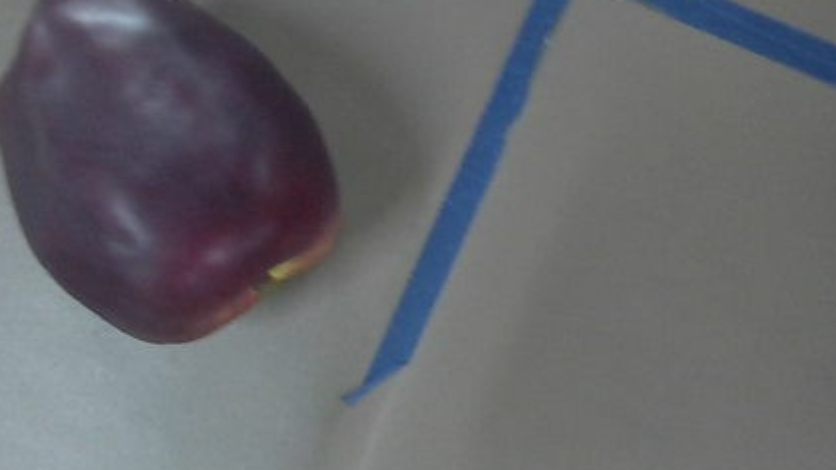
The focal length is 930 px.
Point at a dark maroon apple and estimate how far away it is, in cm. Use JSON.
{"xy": [172, 182], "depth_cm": 22.3}
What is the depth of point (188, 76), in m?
0.222
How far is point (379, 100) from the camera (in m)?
0.260
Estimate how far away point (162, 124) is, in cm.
22.2
